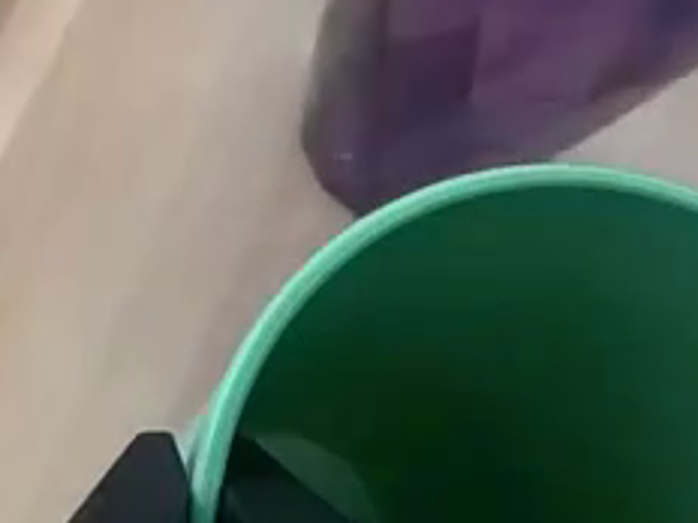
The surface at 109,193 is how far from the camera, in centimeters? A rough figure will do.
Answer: 27 cm.
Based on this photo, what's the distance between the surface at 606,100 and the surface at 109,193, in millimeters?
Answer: 135 mm.
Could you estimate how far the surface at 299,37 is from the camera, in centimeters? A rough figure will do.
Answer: 30 cm.
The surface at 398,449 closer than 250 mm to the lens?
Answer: Yes.
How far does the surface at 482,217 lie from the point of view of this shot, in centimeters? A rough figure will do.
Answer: 12 cm.
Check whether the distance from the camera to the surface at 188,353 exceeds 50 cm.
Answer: No.
